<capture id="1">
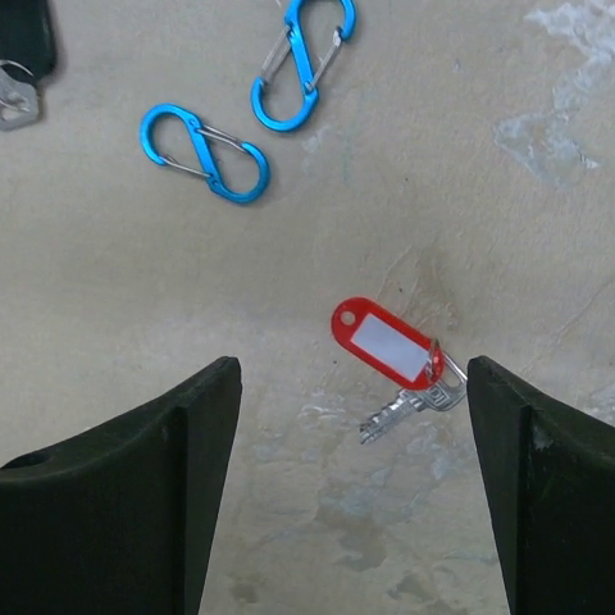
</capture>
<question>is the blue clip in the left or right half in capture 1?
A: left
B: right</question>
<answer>A</answer>
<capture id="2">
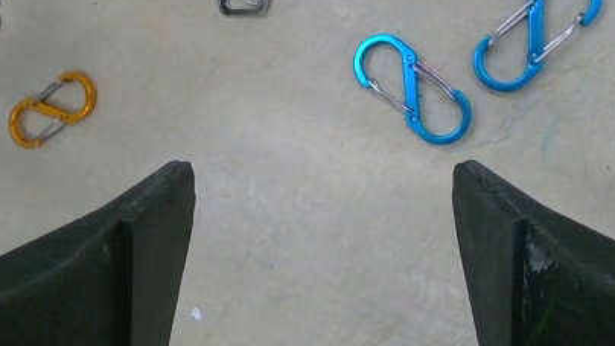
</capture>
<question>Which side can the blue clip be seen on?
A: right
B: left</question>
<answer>A</answer>
